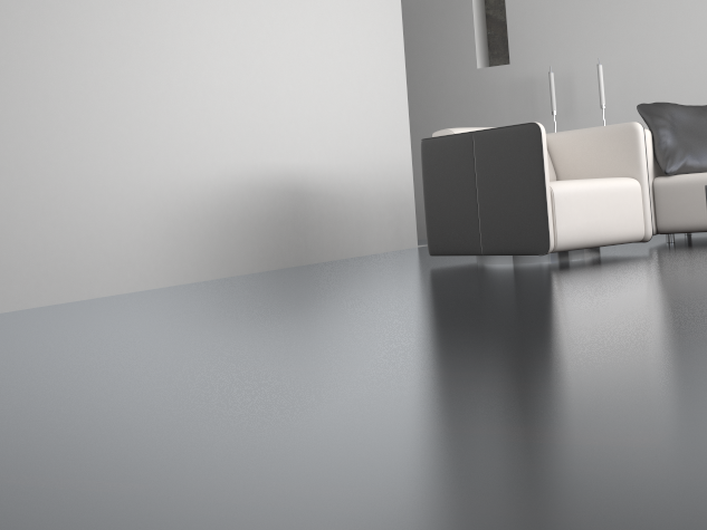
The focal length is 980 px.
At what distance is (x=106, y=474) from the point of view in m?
1.34

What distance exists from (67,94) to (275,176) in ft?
5.27

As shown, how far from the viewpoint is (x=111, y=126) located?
470 cm

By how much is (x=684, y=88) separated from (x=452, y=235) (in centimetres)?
366

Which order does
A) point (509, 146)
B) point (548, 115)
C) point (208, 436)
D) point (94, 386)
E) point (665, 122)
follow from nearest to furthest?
1. point (208, 436)
2. point (94, 386)
3. point (509, 146)
4. point (665, 122)
5. point (548, 115)

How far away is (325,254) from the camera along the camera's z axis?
6282 mm

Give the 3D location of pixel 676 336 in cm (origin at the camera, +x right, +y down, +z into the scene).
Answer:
(69, 15, 208)

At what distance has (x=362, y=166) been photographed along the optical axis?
6.71m

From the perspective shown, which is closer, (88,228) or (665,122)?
(88,228)

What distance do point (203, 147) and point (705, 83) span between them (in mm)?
4314

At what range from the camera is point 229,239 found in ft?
17.9

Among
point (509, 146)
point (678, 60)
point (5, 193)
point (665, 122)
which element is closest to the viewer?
point (5, 193)

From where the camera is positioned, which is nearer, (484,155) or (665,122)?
(484,155)

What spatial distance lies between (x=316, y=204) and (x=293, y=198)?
26 cm

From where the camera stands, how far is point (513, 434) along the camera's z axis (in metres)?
1.35

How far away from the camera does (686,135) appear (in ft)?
18.1

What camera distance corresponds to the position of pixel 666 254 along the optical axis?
4.55 metres

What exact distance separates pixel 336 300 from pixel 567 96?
5.17m

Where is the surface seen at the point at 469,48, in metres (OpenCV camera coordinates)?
(1.02, -1.92, 8.53)

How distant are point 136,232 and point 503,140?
181 centimetres

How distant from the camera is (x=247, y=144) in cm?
560

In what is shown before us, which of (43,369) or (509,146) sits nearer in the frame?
(43,369)

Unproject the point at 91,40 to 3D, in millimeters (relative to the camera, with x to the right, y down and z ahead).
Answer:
(-1216, -1043, 4592)
